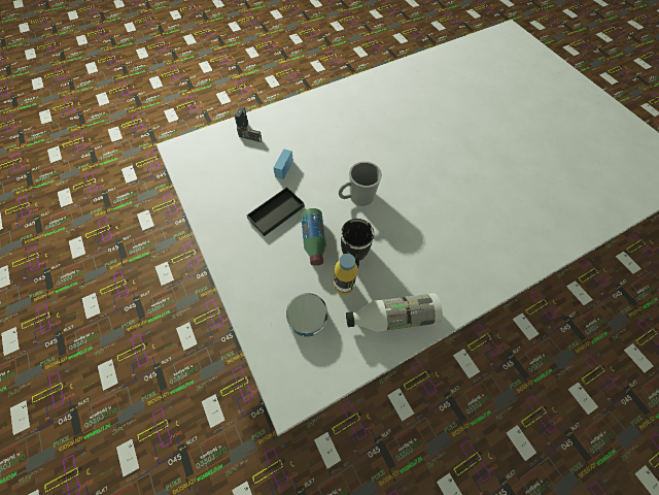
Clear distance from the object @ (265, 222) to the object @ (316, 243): 2.7 centimeters
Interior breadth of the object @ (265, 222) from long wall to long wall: 6.2 centimeters
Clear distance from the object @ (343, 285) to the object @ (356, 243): 0.9 centimeters
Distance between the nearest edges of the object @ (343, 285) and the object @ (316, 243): 4.0 centimeters
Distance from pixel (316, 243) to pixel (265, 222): 15.8 centimeters
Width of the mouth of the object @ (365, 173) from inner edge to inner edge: 6.7 centimeters
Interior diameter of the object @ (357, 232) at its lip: 6.6 centimeters
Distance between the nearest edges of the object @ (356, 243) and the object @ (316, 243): 3.3 centimeters
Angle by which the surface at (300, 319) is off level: 0°
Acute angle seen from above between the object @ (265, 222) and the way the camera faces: 46°
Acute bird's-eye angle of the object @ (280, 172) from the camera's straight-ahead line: 18°
